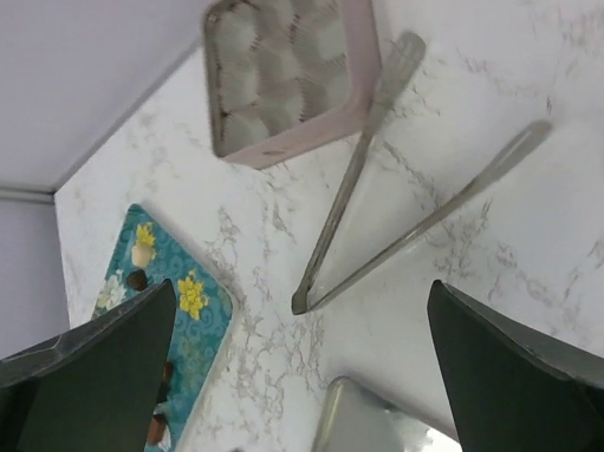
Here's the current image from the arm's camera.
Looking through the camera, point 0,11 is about 52.0cm away.
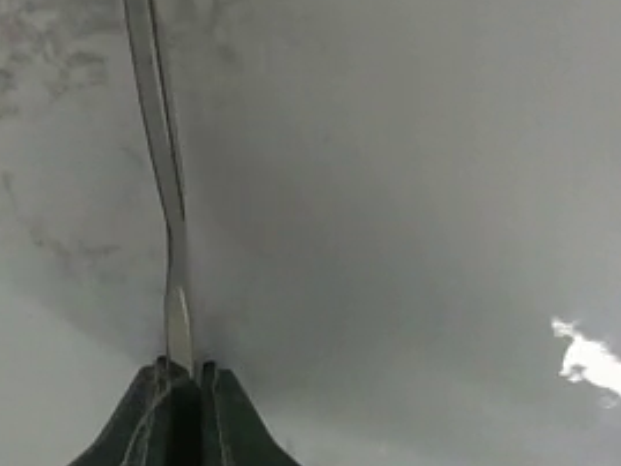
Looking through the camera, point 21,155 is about 14.0cm away.
